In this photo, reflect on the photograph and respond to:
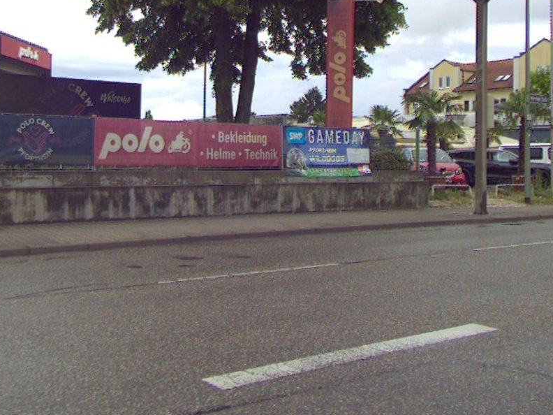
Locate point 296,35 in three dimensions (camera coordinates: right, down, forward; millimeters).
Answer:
(713, -6148, 25725)

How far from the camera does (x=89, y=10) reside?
21041 mm

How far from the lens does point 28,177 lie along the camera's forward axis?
40.9ft

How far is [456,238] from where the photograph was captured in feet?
41.3

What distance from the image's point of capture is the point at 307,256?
10078 millimetres

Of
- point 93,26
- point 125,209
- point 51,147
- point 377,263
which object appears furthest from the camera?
point 93,26

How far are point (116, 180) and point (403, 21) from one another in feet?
44.7

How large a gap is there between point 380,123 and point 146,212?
79.5 ft

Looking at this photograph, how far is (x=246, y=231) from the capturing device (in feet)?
42.7

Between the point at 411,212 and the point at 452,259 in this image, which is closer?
the point at 452,259

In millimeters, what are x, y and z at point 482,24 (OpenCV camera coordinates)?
(5223, -4555, 18448)

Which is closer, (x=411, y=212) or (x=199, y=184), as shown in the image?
(x=199, y=184)

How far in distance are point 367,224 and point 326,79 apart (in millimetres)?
5982

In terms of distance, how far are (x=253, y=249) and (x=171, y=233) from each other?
1968mm

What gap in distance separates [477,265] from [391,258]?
1.10 meters

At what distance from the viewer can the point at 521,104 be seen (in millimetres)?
22645

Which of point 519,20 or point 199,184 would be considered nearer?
point 199,184

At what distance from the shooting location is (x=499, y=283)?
27.2ft

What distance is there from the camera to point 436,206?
19.1 meters

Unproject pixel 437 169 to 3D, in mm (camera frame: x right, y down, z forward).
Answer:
(4789, -1171, 22060)

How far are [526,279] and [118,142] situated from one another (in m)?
8.26

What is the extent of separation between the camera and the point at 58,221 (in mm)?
12628

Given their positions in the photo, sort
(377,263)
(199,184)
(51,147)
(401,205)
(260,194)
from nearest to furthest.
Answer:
(377,263) → (51,147) → (199,184) → (260,194) → (401,205)
